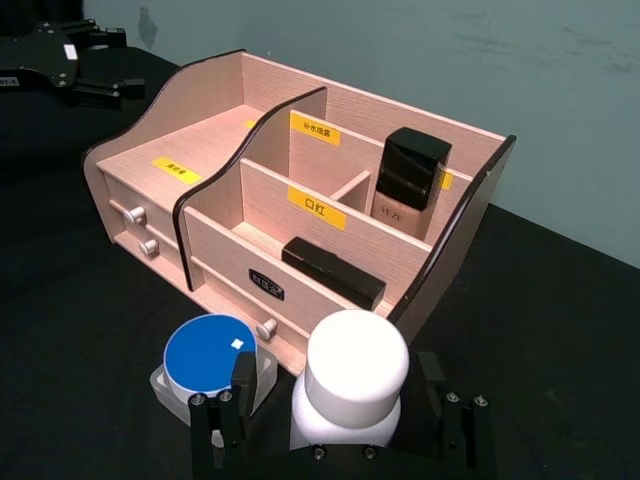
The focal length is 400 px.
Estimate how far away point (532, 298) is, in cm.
35.0
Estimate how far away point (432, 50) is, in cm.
43.8
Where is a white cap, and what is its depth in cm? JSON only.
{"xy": [356, 370], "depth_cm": 12.8}
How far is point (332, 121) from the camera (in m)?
0.368
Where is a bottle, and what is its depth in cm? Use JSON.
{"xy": [414, 155], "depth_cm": 24.2}
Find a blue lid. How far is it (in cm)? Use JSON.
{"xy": [203, 349], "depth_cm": 23.1}
